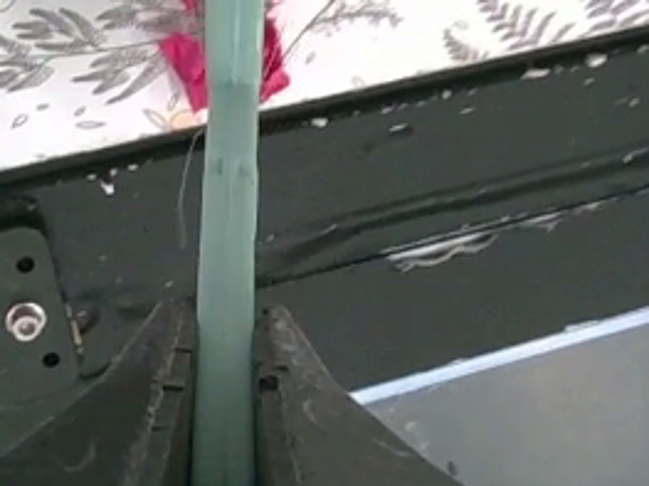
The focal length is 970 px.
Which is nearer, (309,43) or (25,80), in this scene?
(25,80)

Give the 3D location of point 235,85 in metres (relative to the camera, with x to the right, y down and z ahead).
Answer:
(-0.015, -0.027, 0.162)

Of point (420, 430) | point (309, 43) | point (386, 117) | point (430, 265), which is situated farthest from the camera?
point (420, 430)

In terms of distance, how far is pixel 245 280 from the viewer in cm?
13.9

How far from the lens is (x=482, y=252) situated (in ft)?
1.305

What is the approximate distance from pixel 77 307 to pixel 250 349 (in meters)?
0.237

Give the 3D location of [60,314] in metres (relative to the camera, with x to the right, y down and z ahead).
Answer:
(-0.097, 0.026, 0.349)

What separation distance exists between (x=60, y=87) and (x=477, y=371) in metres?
0.217

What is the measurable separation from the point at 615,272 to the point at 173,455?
35.8 centimetres

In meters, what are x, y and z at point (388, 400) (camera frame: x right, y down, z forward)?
(0.026, 0.066, 0.415)

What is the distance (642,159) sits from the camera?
0.407 metres

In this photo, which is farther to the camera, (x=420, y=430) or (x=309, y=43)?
(x=420, y=430)

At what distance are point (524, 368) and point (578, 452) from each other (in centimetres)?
6.2

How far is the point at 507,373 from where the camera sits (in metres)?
0.431

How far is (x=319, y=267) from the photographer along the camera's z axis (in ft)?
1.235

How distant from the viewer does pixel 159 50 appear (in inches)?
12.63

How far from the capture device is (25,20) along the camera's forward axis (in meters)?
0.302

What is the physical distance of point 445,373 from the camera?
0.419m

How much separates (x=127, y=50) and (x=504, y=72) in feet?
0.478

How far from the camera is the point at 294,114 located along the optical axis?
351mm

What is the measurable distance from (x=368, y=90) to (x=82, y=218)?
4.59 inches

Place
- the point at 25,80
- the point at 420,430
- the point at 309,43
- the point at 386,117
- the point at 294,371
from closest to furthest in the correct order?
the point at 294,371 → the point at 25,80 → the point at 309,43 → the point at 386,117 → the point at 420,430
